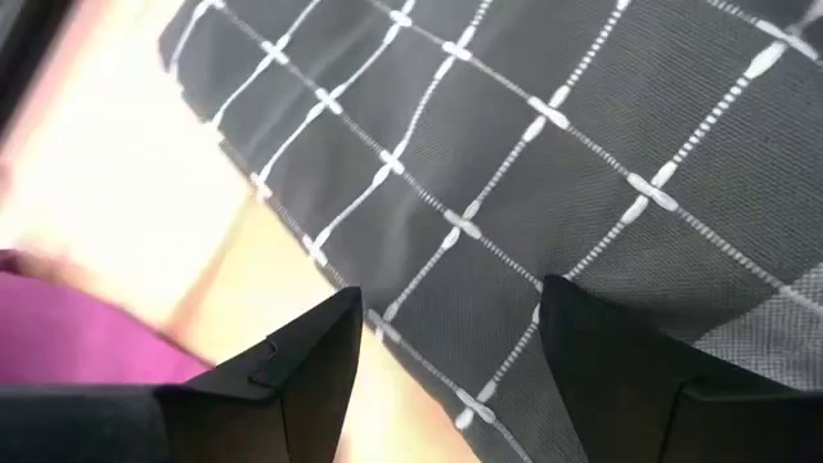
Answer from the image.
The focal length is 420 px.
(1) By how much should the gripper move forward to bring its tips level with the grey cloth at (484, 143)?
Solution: 1.7 centimeters
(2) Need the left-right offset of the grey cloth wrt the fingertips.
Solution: 0.8 centimeters to the right
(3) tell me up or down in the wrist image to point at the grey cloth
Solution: up
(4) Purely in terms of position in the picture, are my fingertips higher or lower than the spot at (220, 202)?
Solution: lower
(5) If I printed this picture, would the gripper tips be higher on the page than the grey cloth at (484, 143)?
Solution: no
